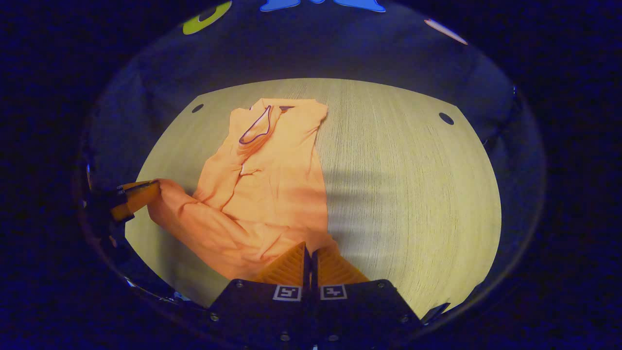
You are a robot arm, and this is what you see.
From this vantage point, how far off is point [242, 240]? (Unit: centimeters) 17.9 cm
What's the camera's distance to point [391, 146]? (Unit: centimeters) 26.0 cm
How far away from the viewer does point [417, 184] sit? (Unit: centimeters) 21.6 cm
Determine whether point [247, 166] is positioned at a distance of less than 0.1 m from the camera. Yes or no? no
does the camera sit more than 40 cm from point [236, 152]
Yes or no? no
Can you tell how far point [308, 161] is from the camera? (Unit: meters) 0.246 m
